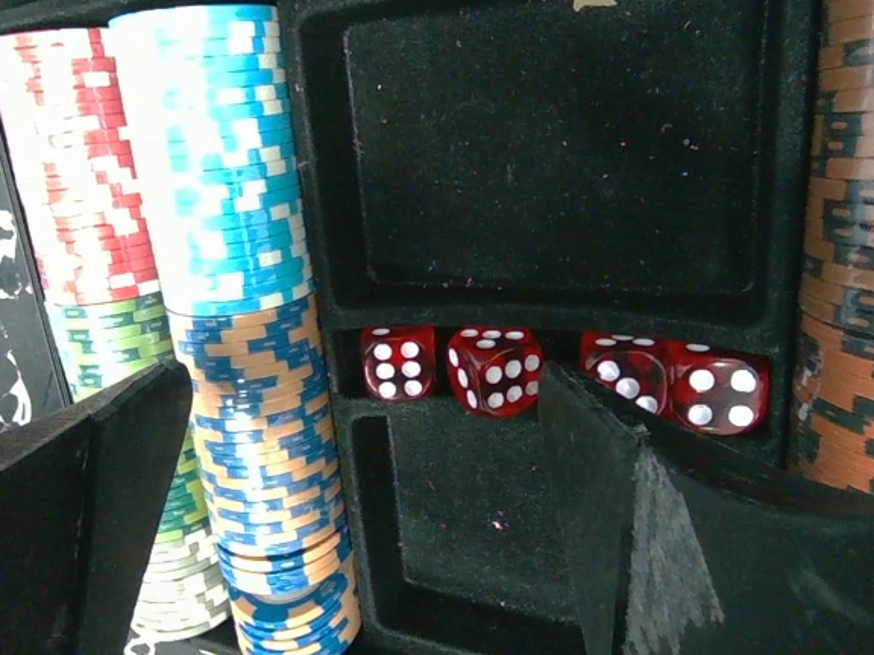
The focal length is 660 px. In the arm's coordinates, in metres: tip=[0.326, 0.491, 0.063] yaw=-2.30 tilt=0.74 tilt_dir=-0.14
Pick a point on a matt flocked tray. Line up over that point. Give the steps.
Matt flocked tray: pixel (554, 126)
Going straight down, the gripper lands at: (383, 358)
Offset right in the picture ≈ 0.035 m
Offset up in the picture ≈ 0.054 m
Picture right, in the arm's axes = (cos(yaw), sin(yaw)) = (cos(-2.30), sin(-2.30)) = (-0.666, -0.746)
Picture up, in the arm's axes = (-sin(yaw), cos(yaw)) = (0.746, -0.666)
Move = offset right × picture right + offset up × picture up = 0.035 × (-0.666, -0.746) + 0.054 × (0.746, -0.666) = (0.017, -0.062) m
Target = tip + move = (0.326, 0.491) + (0.017, -0.062) = (0.343, 0.429) m
Length of the move = √(0.017² + (-0.062)²) = 0.064 m
Lined up to begin with (within 0.02 m)? 0.064 ≥ 0.02, so no
